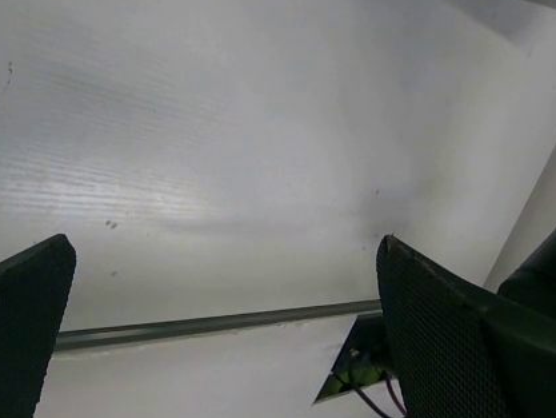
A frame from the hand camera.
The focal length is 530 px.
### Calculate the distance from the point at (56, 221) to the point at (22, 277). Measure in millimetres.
Straight line: 217 mm.

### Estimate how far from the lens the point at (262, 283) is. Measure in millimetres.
481 mm from the camera.

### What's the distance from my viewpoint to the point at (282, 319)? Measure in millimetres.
The depth is 523 mm.

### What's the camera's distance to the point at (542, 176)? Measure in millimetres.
841 mm, roughly.

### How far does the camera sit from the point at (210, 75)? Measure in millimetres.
Roughly 339 mm from the viewpoint.

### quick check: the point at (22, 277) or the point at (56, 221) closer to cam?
I'd say the point at (22, 277).

